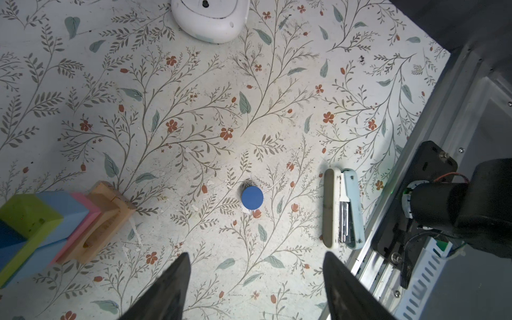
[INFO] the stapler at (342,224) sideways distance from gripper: right 120 millimetres
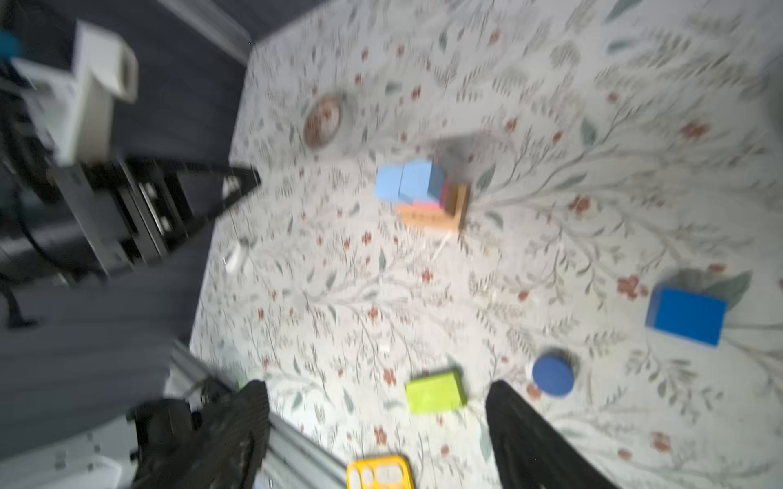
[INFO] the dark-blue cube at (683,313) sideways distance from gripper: right 208 millimetres
